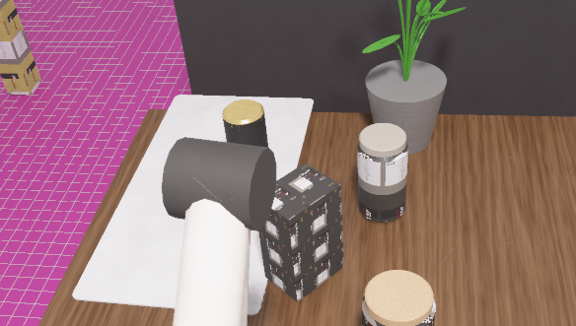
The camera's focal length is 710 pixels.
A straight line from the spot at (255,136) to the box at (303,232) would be 26 centimetres long.
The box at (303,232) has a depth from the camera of 89 centimetres.
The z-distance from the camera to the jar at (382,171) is 100 centimetres.
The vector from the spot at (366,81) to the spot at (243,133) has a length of 22 centimetres.
